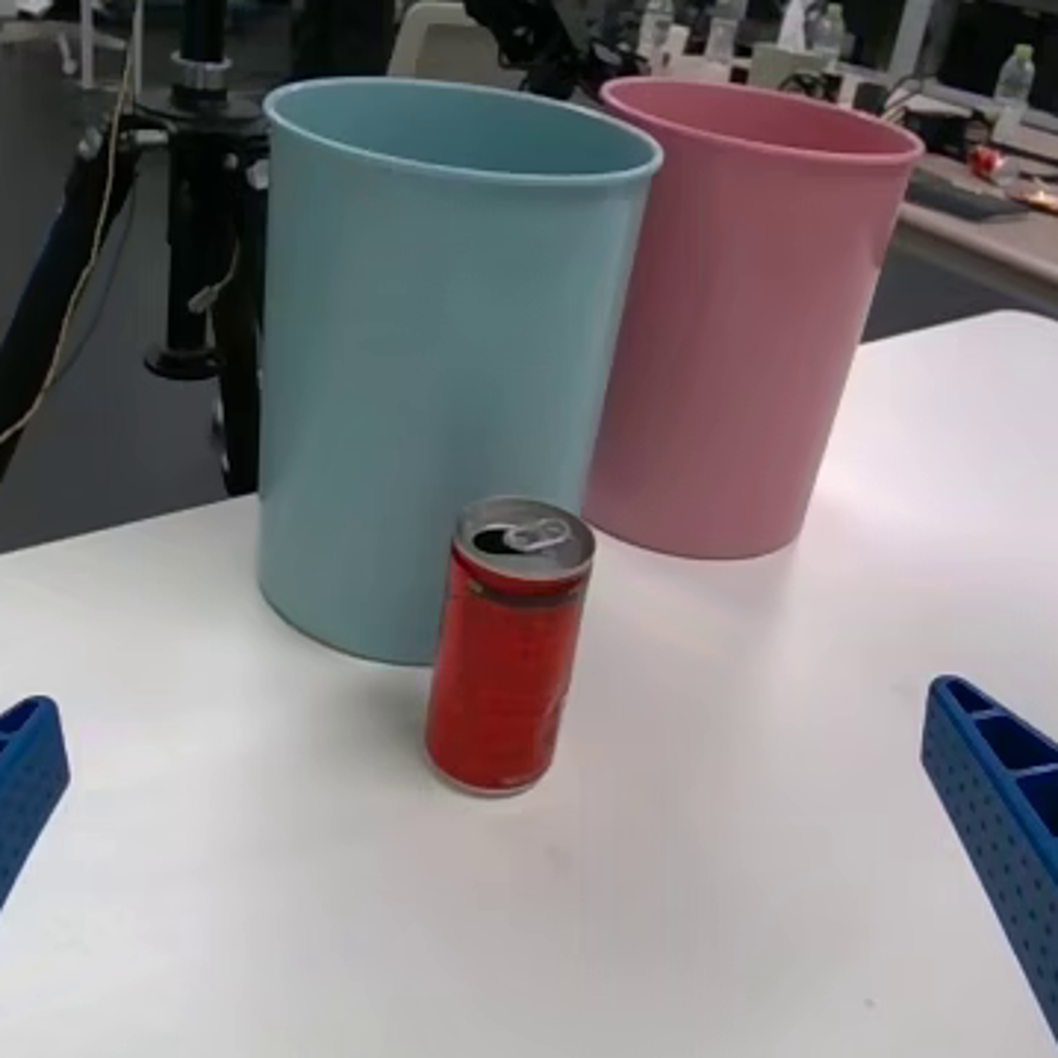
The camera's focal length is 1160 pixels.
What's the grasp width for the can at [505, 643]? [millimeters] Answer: 50 millimeters.
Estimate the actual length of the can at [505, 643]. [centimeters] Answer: 11.1 centimeters.
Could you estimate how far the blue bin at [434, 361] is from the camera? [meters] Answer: 0.438 meters.
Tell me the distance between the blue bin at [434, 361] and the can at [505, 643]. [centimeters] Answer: 10.8 centimeters.
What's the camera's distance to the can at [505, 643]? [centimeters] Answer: 40.8 centimeters.
